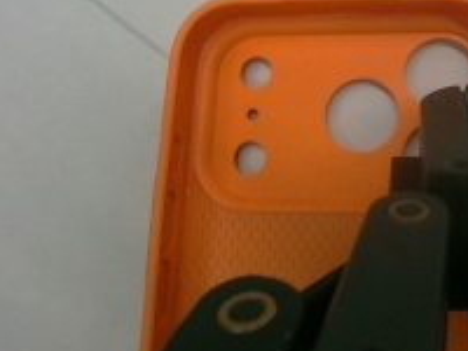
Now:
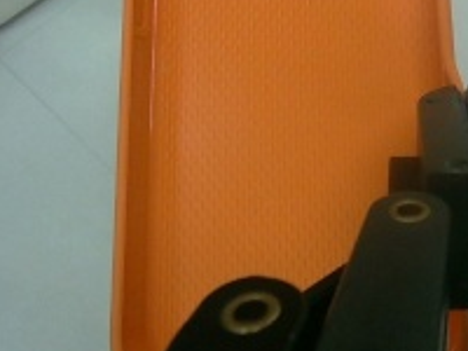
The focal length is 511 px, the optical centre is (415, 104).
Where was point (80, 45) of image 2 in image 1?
out of view
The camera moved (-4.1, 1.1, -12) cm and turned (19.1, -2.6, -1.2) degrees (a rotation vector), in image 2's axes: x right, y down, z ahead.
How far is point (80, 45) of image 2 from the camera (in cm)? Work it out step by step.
Match in image 1: out of view, so can't triangulate
Depth by eye ≈ 30.3 cm
